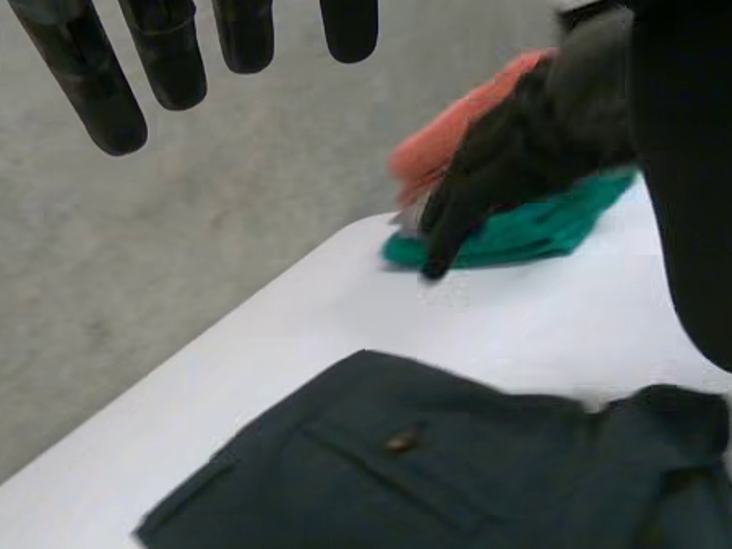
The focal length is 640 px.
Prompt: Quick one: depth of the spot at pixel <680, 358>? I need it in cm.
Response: 39

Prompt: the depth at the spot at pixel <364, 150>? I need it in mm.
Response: 1025

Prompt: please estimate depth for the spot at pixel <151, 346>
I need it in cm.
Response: 72

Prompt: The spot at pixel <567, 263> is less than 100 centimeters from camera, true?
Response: yes

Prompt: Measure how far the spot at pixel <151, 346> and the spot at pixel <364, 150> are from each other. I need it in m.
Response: 0.48

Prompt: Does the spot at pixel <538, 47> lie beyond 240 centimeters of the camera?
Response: no

